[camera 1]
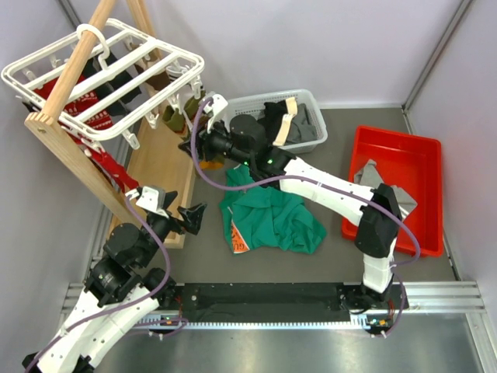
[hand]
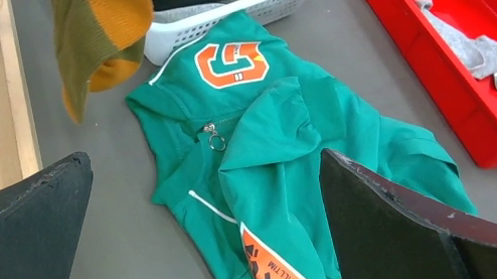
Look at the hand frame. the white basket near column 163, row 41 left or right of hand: left
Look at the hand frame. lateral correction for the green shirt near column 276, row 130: right
